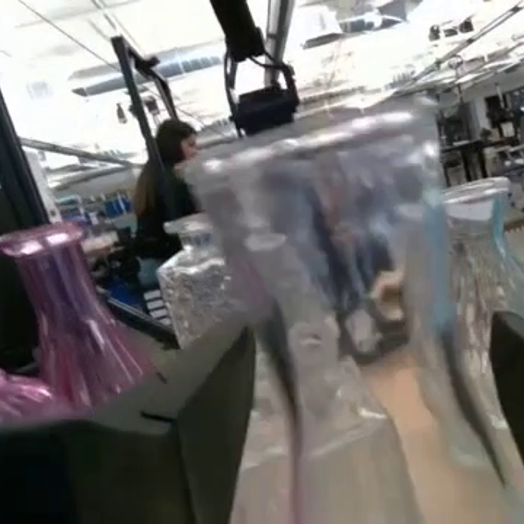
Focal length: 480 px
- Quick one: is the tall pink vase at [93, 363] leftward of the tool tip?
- Yep
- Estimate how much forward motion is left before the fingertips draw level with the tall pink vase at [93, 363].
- 65mm
